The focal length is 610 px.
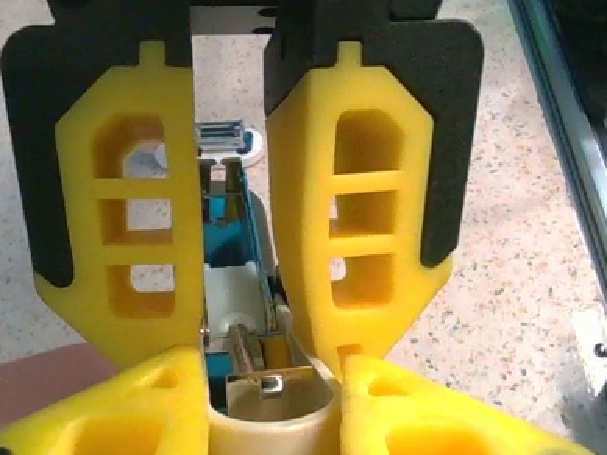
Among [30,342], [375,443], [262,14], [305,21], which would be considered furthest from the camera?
[30,342]

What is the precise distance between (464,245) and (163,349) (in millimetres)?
253

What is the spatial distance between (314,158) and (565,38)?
1.207 feet

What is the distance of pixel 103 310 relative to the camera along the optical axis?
9.3cm

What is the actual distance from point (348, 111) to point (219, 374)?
4.2 cm

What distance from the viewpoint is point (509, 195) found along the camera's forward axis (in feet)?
1.121

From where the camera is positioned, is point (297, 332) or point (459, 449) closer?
point (459, 449)

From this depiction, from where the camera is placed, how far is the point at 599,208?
0.331m

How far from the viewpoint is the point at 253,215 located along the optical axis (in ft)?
0.454

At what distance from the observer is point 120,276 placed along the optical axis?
0.097 metres

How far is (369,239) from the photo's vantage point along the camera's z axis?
0.097 metres

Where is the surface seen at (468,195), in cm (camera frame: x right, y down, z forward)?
(9.2, -1.8, 34.5)

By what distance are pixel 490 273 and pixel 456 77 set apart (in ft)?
0.796

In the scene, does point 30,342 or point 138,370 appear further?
point 30,342

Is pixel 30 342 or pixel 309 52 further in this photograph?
pixel 30 342

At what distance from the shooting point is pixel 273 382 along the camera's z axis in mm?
93

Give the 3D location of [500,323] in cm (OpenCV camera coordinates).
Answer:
(9.3, 4.5, 30.1)

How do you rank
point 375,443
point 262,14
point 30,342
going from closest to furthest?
point 375,443 → point 262,14 → point 30,342

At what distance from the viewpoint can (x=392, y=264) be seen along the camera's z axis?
0.100 metres

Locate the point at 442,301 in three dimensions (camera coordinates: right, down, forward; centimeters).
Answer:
(6.9, 3.6, 31.1)

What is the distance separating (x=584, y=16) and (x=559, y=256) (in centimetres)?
18.1

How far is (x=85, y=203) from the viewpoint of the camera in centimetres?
8.7
